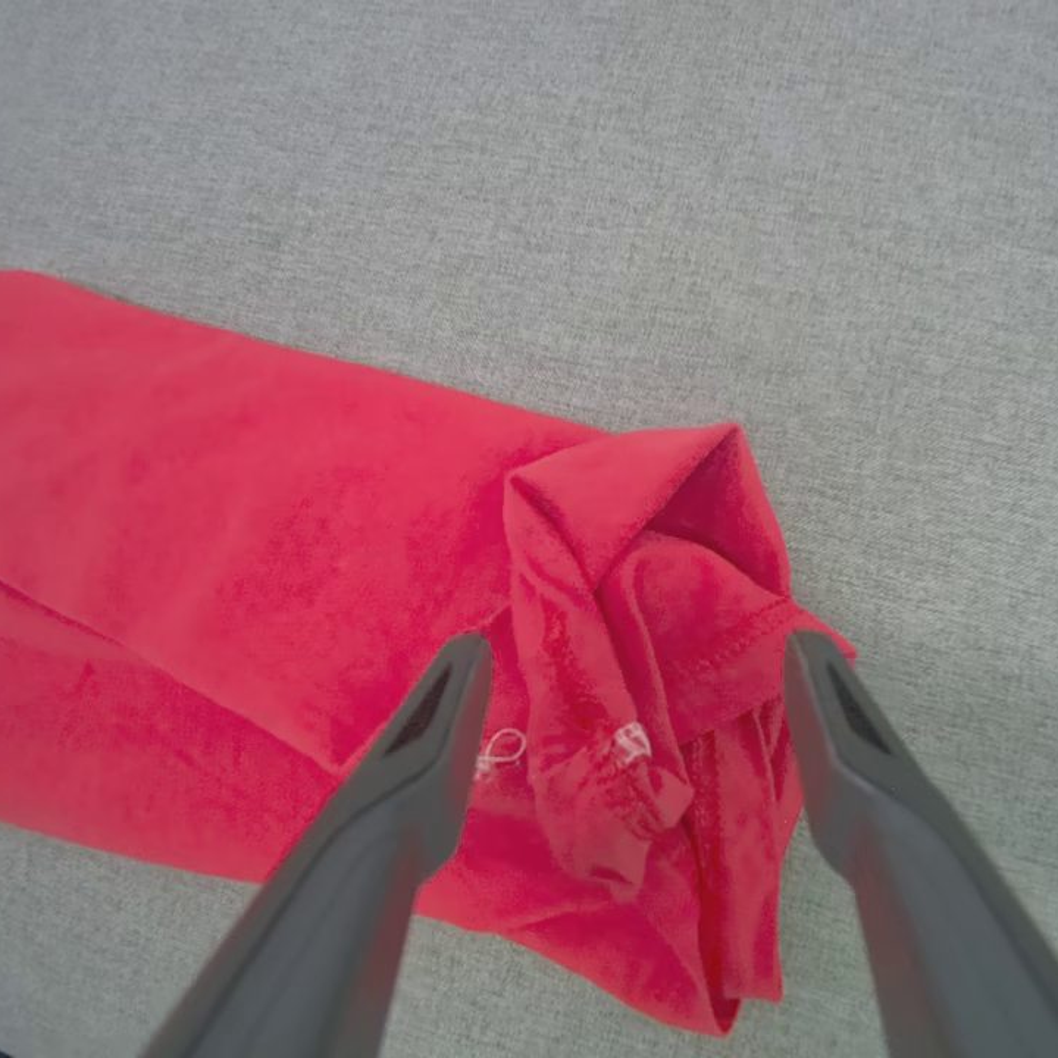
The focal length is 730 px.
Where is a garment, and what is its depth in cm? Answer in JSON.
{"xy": [122, 485], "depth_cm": 19.2}
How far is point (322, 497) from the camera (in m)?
0.18
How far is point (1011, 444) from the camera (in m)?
0.17
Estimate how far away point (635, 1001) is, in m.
0.15
